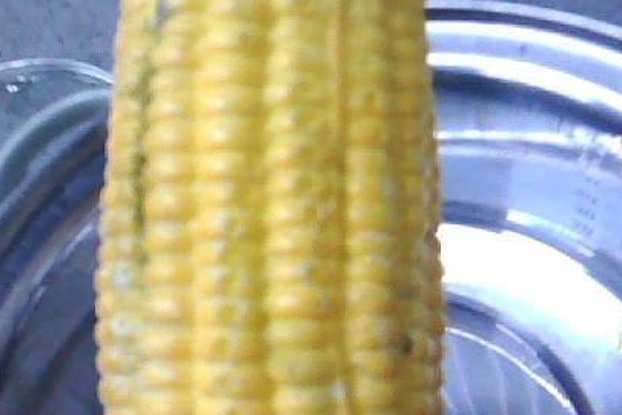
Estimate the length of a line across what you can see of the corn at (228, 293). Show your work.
Physical size ≈ 4.4 cm
Edges: (99, 293), (440, 293)
Apparent size = 440 - 99 = 341 px
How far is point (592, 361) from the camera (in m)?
0.221
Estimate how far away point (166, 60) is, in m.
0.092
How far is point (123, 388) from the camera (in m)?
0.091
